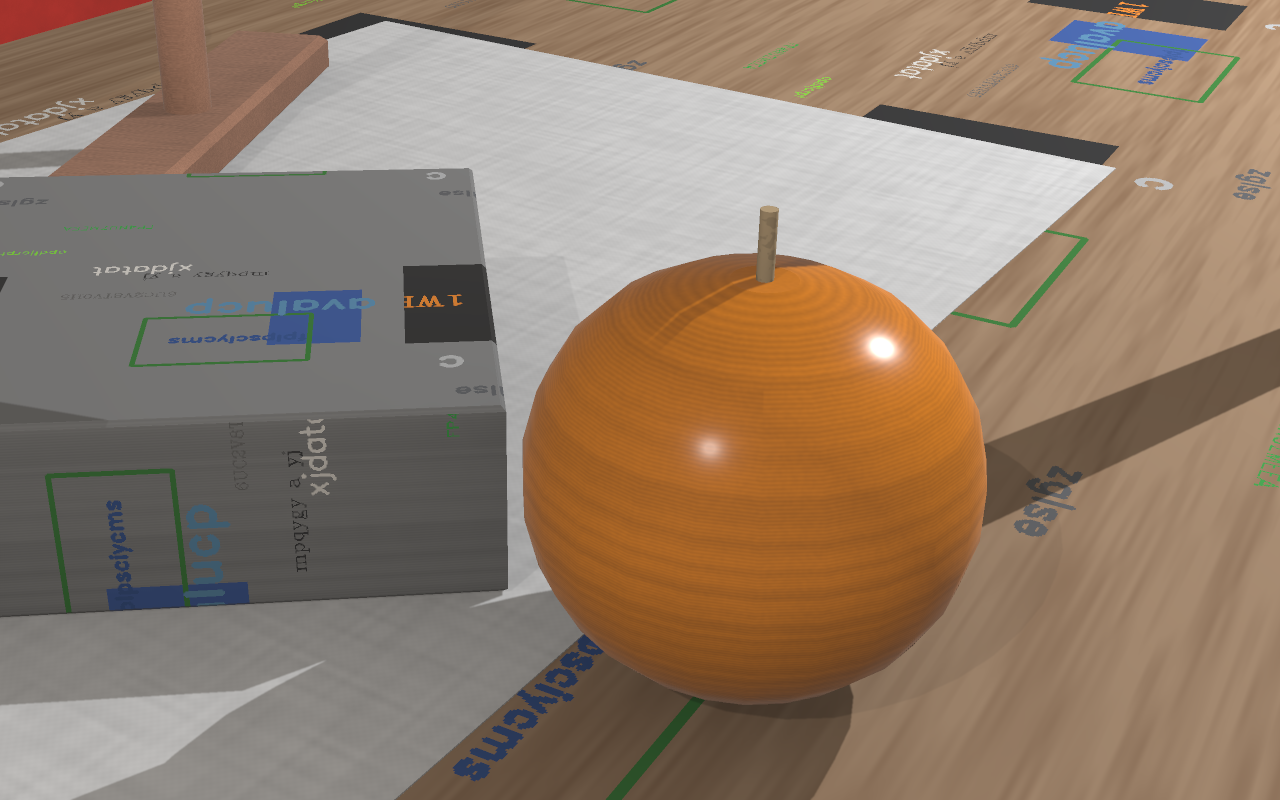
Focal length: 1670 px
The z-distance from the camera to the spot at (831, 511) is 20.9 centimetres.
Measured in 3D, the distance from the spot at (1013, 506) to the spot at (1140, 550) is 2.3 centimetres.
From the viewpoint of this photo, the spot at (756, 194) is 43.5 centimetres away.
